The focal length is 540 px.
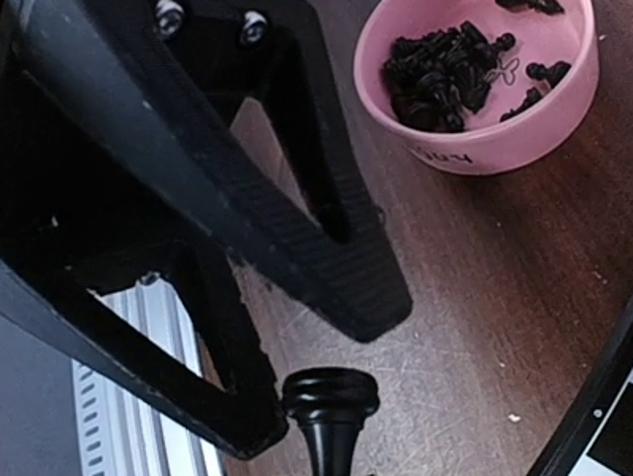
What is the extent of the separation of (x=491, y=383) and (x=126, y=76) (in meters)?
0.20

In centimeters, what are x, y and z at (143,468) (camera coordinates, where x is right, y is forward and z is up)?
(-10.7, 30.2, -14.4)

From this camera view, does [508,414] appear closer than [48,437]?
Yes

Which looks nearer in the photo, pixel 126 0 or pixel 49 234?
pixel 126 0

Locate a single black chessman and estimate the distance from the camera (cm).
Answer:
(330, 430), 9.2 cm

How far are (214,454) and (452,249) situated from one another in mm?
171

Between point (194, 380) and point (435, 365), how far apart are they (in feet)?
0.50

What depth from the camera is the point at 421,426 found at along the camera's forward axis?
0.746 feet

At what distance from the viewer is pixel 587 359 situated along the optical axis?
0.650ft

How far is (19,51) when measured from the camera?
7.9 cm

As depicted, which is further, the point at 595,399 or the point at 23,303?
the point at 595,399

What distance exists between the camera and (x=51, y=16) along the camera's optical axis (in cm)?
7.2

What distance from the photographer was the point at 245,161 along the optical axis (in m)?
0.08

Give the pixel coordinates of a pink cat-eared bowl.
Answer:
[481, 118]

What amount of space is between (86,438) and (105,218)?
281 mm

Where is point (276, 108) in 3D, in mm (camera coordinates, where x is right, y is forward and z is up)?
(-8, 110, 27)

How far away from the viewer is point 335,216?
9.2cm

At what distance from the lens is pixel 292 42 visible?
4.20 inches

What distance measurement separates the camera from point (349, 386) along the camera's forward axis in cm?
9.5
